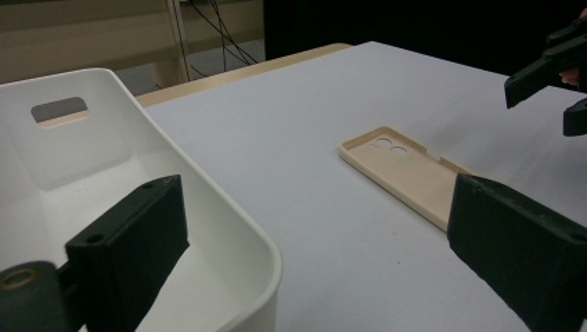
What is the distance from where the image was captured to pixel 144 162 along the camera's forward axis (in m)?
0.280

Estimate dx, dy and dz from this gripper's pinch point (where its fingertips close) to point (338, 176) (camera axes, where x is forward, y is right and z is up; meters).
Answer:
(0.186, 0.036, -0.003)

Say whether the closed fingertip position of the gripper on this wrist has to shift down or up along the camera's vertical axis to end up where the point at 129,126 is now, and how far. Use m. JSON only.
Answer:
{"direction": "up", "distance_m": 0.042}

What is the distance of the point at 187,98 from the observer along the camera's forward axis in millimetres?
437

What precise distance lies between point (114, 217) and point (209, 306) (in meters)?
0.147

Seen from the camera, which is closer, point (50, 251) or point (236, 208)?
point (236, 208)

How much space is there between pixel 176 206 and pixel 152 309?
141 millimetres

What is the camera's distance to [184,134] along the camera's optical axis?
0.357m

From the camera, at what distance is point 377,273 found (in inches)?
8.36

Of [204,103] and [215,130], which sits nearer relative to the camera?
[215,130]

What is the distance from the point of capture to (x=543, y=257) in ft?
0.204

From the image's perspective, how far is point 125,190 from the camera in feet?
0.907

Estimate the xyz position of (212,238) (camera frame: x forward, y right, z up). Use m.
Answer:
(0.184, -0.049, -0.045)

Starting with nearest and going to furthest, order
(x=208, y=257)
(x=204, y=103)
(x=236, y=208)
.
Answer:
(x=236, y=208) → (x=208, y=257) → (x=204, y=103)

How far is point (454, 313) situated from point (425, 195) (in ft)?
0.369

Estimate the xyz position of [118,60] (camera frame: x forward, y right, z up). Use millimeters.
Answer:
(1433, -839, 509)

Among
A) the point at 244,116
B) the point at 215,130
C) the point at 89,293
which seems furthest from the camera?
the point at 244,116

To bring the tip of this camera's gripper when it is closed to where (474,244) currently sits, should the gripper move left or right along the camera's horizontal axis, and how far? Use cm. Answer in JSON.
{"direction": "right", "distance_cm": 4.1}

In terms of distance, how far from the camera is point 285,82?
0.492 metres

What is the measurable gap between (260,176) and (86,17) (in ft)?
4.731

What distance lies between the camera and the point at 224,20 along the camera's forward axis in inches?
64.79

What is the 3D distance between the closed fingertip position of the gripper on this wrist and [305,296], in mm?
115

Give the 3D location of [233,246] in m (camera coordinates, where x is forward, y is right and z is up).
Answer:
(0.154, -0.031, -0.042)

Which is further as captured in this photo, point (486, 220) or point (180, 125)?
point (180, 125)

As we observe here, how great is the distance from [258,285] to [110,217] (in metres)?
0.097

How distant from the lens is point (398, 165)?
31.5 centimetres

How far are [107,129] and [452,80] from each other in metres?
0.510
